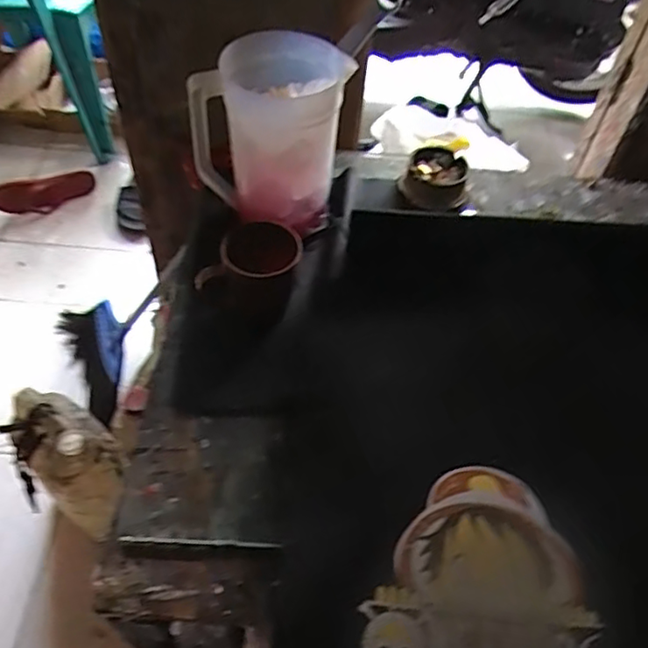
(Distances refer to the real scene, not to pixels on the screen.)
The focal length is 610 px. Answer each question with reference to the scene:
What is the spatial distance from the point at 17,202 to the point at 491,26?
4.600 feet

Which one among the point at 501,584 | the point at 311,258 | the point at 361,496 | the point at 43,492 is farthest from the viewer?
the point at 43,492

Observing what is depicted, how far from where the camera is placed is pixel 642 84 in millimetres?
896

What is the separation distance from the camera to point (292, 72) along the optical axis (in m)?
0.703

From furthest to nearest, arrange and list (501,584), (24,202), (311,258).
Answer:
(24,202) → (311,258) → (501,584)

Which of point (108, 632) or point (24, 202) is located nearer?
point (108, 632)

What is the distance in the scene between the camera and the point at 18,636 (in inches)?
41.23

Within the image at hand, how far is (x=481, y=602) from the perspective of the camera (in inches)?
19.93

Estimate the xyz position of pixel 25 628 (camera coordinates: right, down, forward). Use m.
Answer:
(-0.512, 0.522, 1.052)

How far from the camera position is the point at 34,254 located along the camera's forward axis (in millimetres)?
1615

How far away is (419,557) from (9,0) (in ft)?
5.596

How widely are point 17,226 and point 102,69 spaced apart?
0.798m

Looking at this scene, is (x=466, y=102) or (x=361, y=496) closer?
(x=361, y=496)

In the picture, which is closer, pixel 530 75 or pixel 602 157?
pixel 602 157

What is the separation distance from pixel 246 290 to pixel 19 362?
0.991m

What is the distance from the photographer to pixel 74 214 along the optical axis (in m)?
1.745

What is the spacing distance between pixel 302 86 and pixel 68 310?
991 millimetres

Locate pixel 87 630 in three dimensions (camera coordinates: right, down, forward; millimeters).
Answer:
(-408, 527, 1055)

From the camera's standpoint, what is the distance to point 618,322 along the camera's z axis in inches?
27.92

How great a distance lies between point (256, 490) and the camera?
587mm

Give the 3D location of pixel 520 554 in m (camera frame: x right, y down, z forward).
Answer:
(0.170, 0.200, 0.531)

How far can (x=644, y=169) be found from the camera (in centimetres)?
96.9

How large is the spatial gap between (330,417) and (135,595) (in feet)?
0.781
